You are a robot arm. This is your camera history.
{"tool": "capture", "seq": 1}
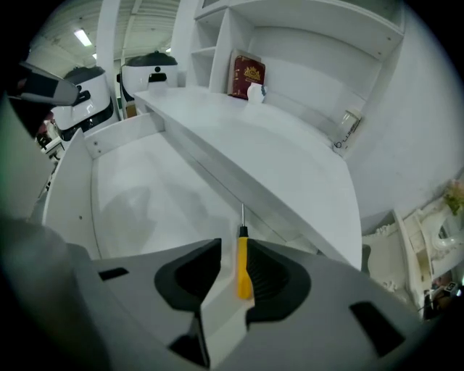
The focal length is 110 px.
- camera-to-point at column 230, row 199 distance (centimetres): 23.9
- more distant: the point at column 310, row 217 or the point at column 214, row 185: point at column 214, row 185
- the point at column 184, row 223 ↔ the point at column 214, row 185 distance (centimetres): 10.8
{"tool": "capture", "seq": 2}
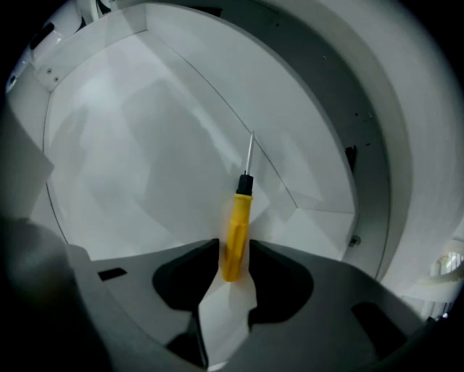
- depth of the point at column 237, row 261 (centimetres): 10.1
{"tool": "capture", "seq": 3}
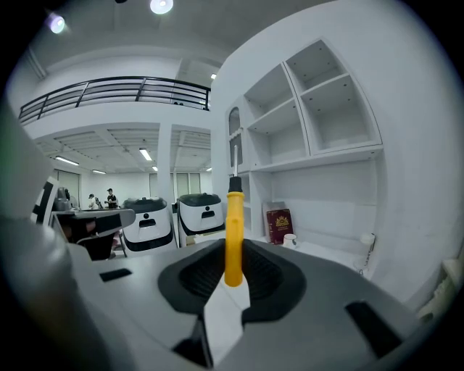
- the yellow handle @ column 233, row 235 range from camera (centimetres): 10.3
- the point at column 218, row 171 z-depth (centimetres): 199.6
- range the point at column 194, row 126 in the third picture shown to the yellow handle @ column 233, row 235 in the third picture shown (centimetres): 253.1
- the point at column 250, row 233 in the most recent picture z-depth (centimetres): 90.5
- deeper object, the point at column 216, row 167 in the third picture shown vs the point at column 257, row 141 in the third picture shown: point at column 216, row 167 in the third picture shown
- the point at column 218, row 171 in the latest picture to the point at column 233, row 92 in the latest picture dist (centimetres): 134.2
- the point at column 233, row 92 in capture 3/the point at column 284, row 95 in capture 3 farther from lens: point at column 233, row 92 in capture 3
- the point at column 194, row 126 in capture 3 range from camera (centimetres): 211.5
